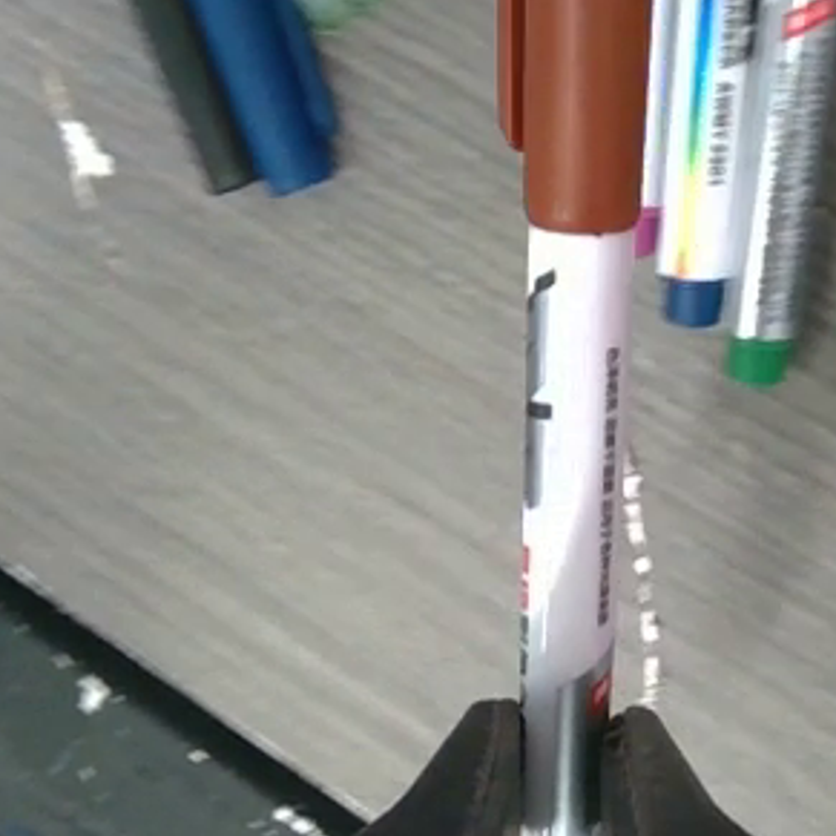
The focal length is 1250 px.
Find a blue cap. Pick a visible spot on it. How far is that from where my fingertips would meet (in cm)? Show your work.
Where the fingertips would meet: at (557, 732), depth ≈ 14.9 cm
Blue cap: at (245, 12), depth ≈ 18.9 cm
Forward = object depth - fingertip depth = 18.9 - 14.9 = 4.0 cm
Right of the fingertips ≈ -4.9 cm
Down from the fingertips ≈ -10.5 cm
Straight-line distance = √(forward² + right² + down²) = √(4.0² + (-4.9)² + (-10.5)²) = 12.3 cm
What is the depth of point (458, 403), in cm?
21.4
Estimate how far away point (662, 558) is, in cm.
21.2
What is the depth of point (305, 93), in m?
0.196
